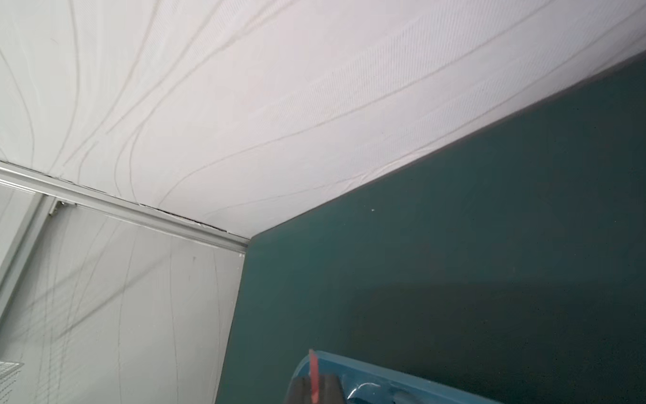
Which is at less depth: the surface at x=409, y=262 or the surface at x=621, y=261?
A: the surface at x=621, y=261 B: the surface at x=409, y=262
A
Check which of the surface at x=526, y=172 and the surface at x=626, y=261 is farther from the camera.
A: the surface at x=626, y=261 B: the surface at x=526, y=172
B
Depth of the surface at x=623, y=186 from the viewer?
A: 550 mm B: 336 mm C: 125 mm D: 205 mm
D
The surface at x=460, y=278 is it farther from camera than the surface at x=231, y=251?
A: Yes B: No
B
Report the point-to-point distance between the surface at x=526, y=172 and the surface at x=460, y=278.
A: 241 mm B: 90 mm C: 394 mm D: 148 mm
B
